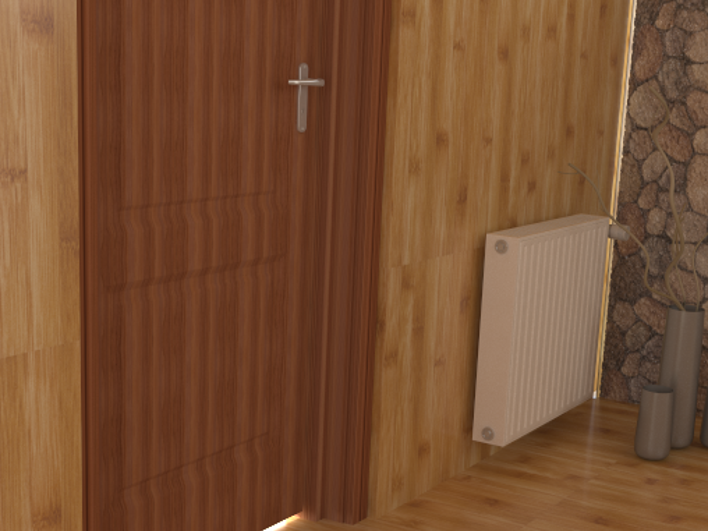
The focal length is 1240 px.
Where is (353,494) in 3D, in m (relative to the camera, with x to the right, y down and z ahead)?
(0.00, 0.58, 3.10)

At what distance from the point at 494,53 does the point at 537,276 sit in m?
0.63

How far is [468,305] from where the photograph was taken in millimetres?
3444

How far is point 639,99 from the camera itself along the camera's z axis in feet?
13.7

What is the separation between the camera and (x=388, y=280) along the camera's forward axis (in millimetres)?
3052

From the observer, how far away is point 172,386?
2.66 meters

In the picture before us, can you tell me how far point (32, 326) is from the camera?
2092 mm

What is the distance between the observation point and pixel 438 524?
313cm

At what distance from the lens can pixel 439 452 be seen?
341cm

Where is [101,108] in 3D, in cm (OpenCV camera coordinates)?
(-47, -29, 238)

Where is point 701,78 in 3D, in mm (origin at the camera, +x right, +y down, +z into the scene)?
(1145, -615, 4051)

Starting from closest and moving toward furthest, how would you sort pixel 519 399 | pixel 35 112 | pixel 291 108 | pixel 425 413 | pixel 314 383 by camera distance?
pixel 35 112 → pixel 291 108 → pixel 314 383 → pixel 425 413 → pixel 519 399

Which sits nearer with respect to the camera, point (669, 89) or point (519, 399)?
point (519, 399)

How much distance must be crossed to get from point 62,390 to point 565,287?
75.1 inches

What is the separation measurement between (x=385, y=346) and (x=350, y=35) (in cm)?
75

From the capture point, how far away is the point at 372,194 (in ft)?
9.80

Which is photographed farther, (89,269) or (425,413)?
(425,413)

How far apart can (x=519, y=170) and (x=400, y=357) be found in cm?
77

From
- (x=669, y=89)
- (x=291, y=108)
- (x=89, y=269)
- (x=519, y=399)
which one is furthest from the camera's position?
(x=669, y=89)

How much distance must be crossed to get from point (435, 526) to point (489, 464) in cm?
54

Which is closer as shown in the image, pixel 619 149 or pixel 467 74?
pixel 467 74

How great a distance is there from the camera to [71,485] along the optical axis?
2.21 m

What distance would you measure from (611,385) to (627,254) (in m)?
0.48
